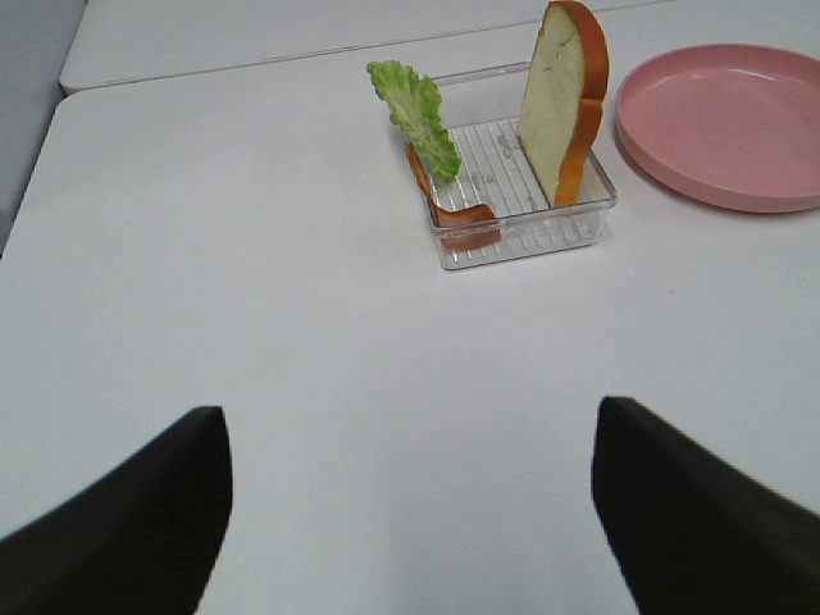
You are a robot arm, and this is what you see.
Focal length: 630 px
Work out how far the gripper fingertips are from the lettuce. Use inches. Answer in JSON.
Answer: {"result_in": 17.6}
